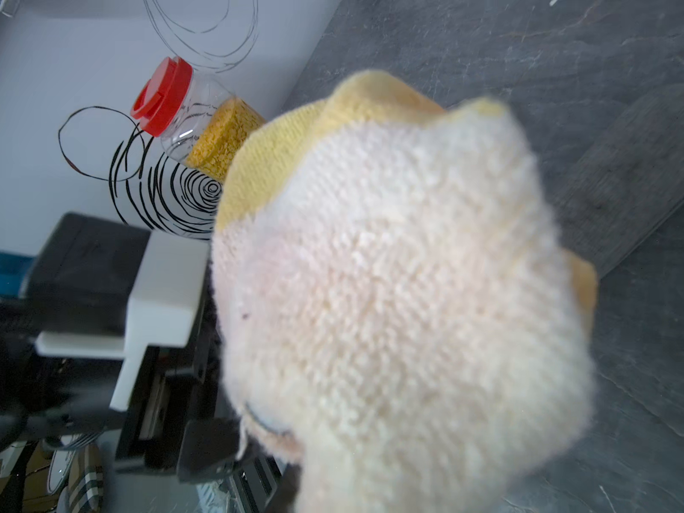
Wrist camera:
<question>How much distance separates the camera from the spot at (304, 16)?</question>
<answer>61.6 centimetres.</answer>
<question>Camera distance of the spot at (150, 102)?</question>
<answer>38.5 centimetres.</answer>
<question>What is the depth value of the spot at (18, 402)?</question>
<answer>14.8 centimetres.</answer>
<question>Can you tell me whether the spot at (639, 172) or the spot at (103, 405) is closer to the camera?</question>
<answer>The spot at (103, 405).</answer>
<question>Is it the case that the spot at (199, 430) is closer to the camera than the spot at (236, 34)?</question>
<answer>Yes.</answer>
